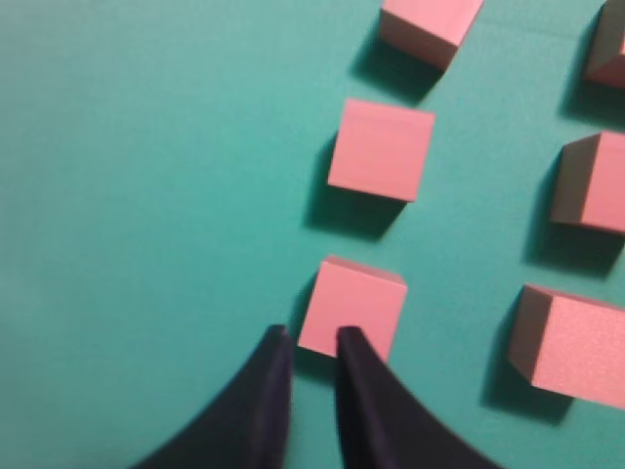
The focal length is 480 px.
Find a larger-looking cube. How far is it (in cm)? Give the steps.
Pixel: (577, 342)
Edge pixels: (562, 393), (584, 298)
Size in the image = sqrt((584 - 562)^2 + (393 - 298)^2) = 98 px
Physical size: about 3.1 cm
Depth = focal length * physical size / size in the image = 480 * 3.1 / 98 = 15.2 cm
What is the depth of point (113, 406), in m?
0.197
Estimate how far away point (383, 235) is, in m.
0.187
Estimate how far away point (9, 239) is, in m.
0.202
